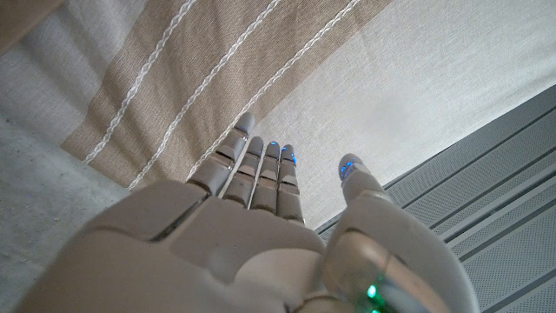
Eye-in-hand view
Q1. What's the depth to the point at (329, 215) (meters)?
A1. 0.717 metres.

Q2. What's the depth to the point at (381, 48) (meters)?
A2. 0.480 metres.

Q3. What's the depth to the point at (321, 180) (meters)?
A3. 0.641 metres.

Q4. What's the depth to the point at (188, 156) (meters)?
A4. 0.515 metres.

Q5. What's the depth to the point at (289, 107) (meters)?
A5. 0.509 metres.

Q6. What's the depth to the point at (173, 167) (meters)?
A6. 0.518 metres.

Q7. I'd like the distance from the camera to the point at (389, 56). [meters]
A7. 0.493 metres.

